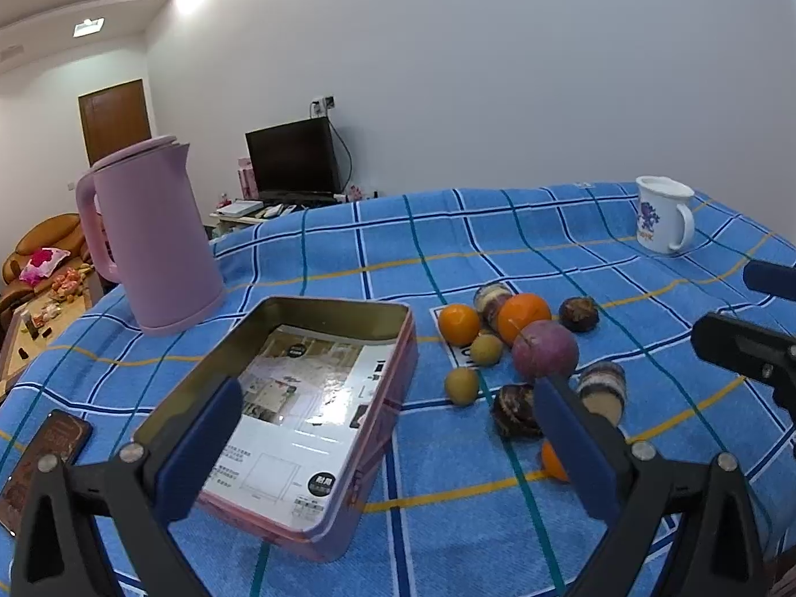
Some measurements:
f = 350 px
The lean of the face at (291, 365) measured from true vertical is 90 degrees.
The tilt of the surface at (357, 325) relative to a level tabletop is 88 degrees.
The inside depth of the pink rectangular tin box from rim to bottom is 4 cm.
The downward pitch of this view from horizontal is 32 degrees.
